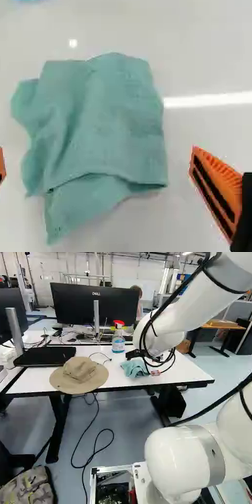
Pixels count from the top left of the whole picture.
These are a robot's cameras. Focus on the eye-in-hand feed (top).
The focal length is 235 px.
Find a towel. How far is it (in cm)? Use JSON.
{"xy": [95, 132], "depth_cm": 25.0}
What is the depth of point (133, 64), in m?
0.333
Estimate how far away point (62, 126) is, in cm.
25.6
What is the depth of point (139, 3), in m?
0.408
